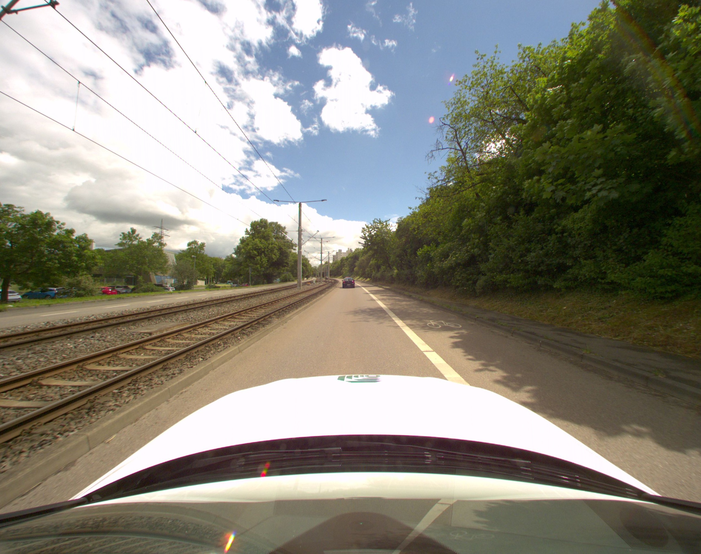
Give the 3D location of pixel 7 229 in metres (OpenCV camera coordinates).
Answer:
(-23.78, -3.09, 17.90)

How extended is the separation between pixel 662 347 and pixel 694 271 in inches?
88.9

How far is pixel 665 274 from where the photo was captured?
5.70m

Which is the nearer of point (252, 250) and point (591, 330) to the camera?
point (591, 330)

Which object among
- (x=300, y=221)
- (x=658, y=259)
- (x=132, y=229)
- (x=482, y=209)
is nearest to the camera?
(x=658, y=259)

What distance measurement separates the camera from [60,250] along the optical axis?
72.8ft

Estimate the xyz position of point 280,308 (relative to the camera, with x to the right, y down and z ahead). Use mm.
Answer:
(-4041, 1728, 14062)

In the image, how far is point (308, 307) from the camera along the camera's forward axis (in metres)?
13.4

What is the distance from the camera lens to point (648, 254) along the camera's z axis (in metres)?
6.18

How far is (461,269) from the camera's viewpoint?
13.5 metres

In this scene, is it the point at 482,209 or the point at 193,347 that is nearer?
the point at 193,347

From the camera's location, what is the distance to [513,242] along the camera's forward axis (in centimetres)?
1046

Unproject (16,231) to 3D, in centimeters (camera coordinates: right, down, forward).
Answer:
(-2370, -302, 1834)

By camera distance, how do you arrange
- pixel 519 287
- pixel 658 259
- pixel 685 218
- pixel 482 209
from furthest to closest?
pixel 482 209
pixel 519 287
pixel 658 259
pixel 685 218

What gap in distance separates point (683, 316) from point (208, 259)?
239ft

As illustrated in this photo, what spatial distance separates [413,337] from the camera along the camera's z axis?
6.63 meters

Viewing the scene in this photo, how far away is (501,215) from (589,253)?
4.36 m

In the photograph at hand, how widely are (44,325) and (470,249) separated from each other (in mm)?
16160

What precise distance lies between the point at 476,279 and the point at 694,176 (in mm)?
7658

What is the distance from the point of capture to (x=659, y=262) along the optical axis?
5.56 m

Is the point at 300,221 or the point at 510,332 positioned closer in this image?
the point at 510,332

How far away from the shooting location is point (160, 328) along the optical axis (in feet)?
25.5

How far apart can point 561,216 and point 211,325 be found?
12090 millimetres
